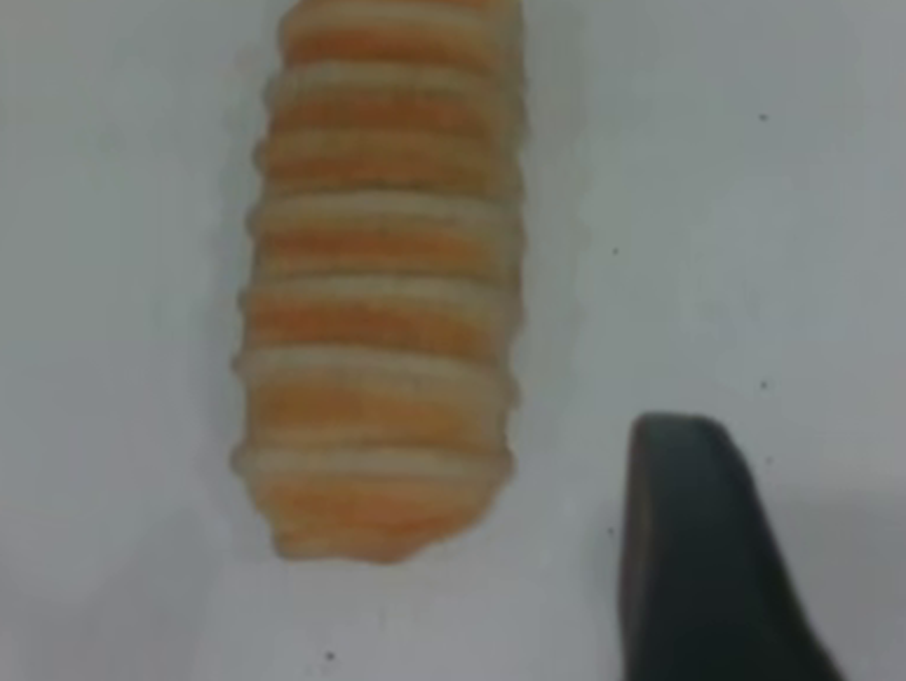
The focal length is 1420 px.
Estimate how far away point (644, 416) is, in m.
0.334
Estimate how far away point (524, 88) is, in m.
0.341
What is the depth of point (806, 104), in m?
0.354
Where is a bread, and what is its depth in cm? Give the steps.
Position in the image: (381, 299)
Edges: (255, 242), (520, 255)
Size in the image = sqrt((520 - 255)^2 + (255 - 242)^2) = 265 px
Physical size: about 6.0 cm
Distance = focal length * physical size / size in the image = 1420 * 6.0 / 265 = 32.2 cm
